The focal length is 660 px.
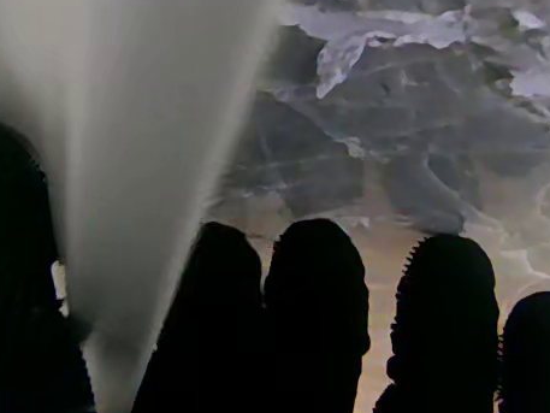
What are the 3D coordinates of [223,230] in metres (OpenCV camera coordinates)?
(-0.010, 0.005, 0.129)

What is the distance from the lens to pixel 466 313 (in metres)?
0.128

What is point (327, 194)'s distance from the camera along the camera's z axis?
0.125 meters

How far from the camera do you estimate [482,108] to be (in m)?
0.107

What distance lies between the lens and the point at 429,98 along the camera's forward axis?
10.5 centimetres

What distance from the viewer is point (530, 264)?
15.3cm

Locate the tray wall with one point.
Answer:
[140,16]

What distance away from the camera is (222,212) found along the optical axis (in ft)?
0.435

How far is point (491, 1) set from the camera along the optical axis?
0.089 meters

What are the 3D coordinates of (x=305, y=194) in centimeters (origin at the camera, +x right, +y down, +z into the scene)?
(0.5, -0.2, 12.5)

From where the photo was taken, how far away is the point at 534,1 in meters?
0.089
